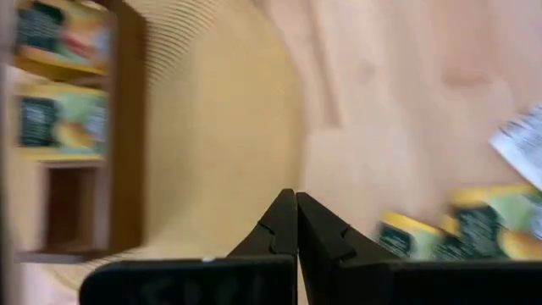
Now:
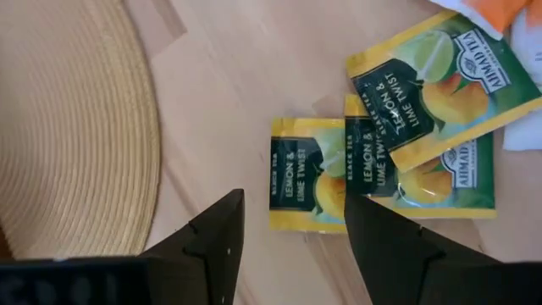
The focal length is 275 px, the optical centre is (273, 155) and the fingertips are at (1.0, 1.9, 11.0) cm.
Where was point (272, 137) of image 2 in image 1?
[381, 221]
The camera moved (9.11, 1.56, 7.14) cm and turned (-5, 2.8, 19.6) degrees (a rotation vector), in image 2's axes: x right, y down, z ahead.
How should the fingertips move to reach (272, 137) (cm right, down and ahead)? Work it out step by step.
Same point in image 1: (381, 221)
Lens distortion: small
Corrected for the turn = (381, 221) rotated by (5, -2.8, -19.6) degrees = (376, 159)
Parallax in x = 376 − 272 = 104 px
Pixels from centre = 376 − 273 = 103 px
Depth = (focal length × move right − pixels from centre × move ahead) ÷ parallax = (275 × 9.11 − 103 × 7.14) ÷ 104 = (2505.25 − 735.42) ÷ 104 = 1769.83 ÷ 104 = 17.0 cm
Right of the camera = (x − centre x) × depth ÷ focal length = (272 − 273) × 17.0 ÷ 275 = -0.1 cm
Down from the camera = (y − centre y) × depth ÷ focal length = (137 − 155) × 17.0 ÷ 275 = -1.1 cm
From the fingertips = (right, down, depth) − fingertips = (-0.1, -1.1, 17.0) − (1.0, 1.9, 11.0) = (-1.1, -3.0, 6.0) cm
Would the fingertips close on that exact spot? no
